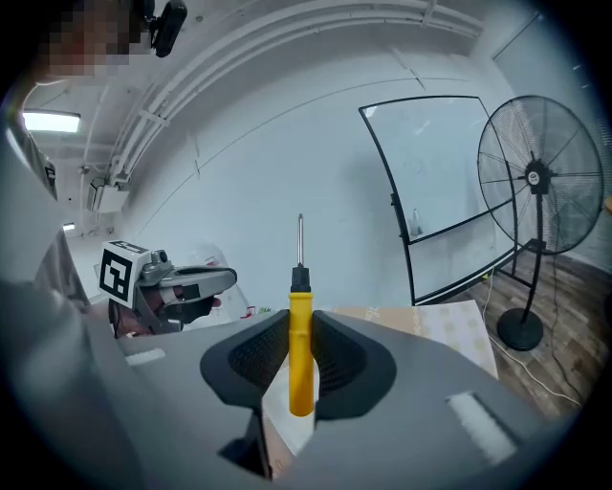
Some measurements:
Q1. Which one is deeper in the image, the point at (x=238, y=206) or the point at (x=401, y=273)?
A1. point at (x=238, y=206)

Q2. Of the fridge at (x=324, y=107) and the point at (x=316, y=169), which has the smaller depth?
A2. Not in frame.

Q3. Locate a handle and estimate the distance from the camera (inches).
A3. (x=301, y=356), 3.5in

